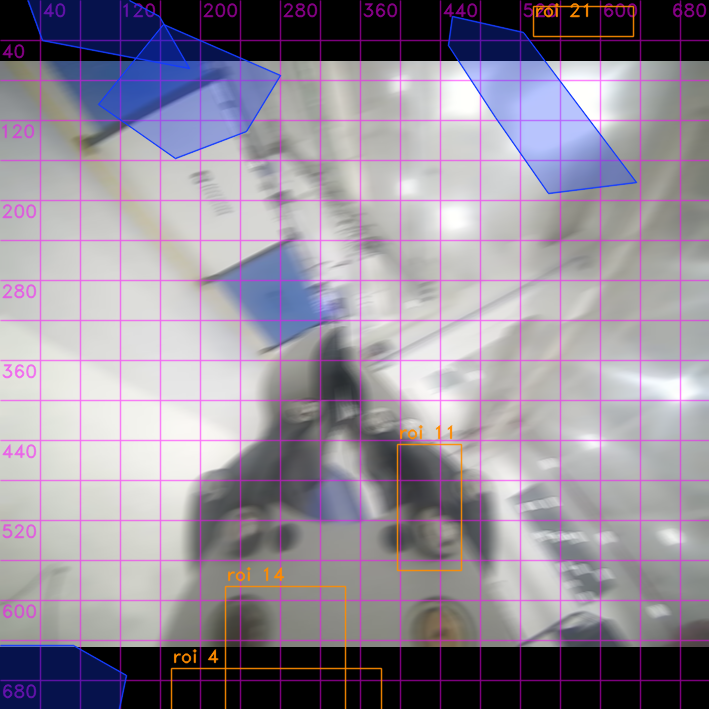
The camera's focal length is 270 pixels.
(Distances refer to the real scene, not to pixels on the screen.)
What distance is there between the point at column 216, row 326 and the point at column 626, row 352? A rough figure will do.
Approx. 5.9 metres.

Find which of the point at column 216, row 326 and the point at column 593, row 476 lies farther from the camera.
The point at column 593, row 476.

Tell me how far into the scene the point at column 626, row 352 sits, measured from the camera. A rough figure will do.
Approx. 3.9 metres.

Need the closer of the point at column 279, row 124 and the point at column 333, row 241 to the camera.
The point at column 279, row 124.

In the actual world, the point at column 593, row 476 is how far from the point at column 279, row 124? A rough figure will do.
Approx. 9.2 metres.

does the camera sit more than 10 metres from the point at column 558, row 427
No.

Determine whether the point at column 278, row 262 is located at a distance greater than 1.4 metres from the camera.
Yes.

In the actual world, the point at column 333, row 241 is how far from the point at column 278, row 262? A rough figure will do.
Approx. 2.8 metres.

